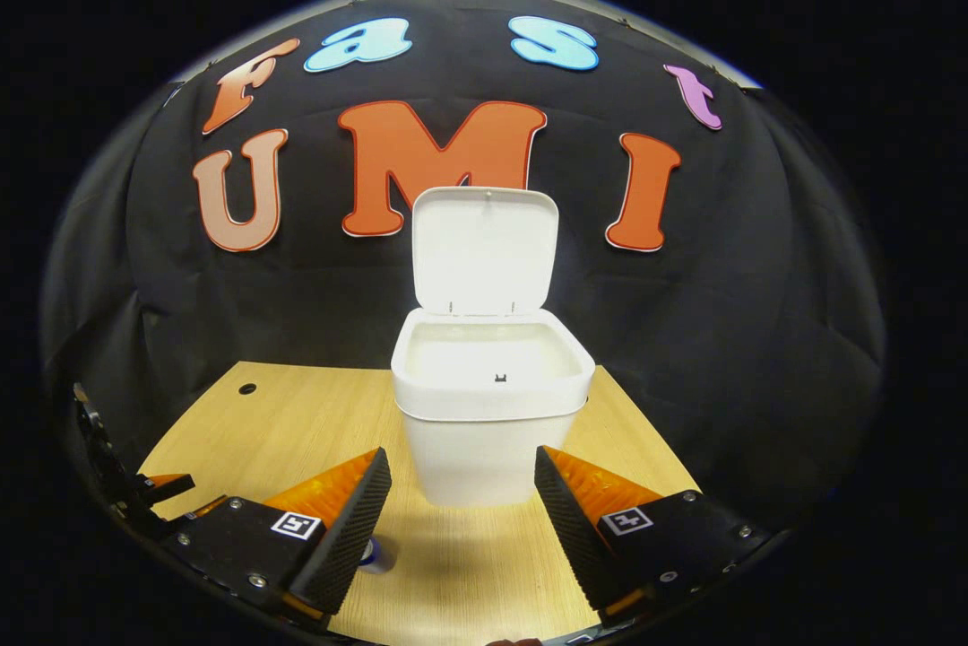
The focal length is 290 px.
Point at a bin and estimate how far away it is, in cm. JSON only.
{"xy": [492, 396], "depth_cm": 23.5}
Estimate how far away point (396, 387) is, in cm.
24.5
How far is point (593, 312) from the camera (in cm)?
59.8
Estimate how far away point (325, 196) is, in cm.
43.0
